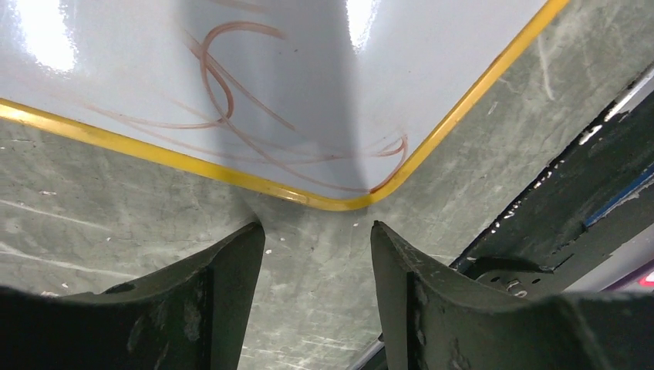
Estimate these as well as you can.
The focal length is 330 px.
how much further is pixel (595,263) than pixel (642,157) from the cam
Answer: ~7.4 centimetres.
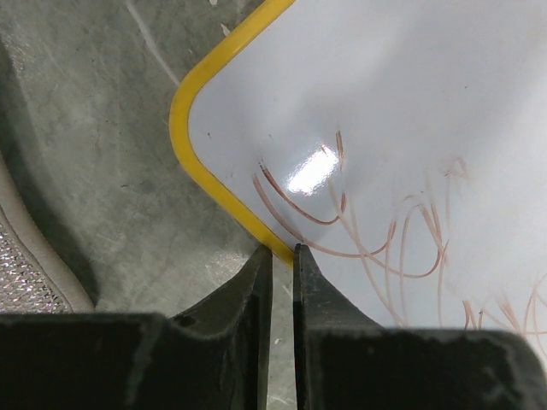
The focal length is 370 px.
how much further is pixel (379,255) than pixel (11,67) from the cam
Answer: ~4.7 centimetres.
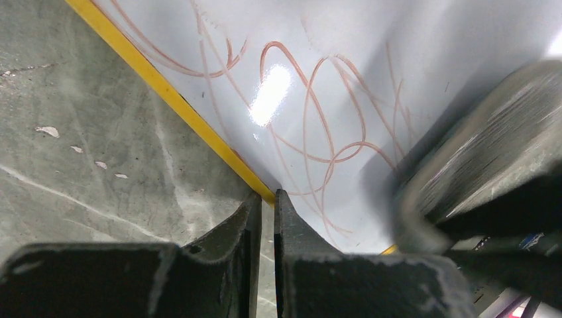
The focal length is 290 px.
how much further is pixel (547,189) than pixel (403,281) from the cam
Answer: ~7.5 centimetres.
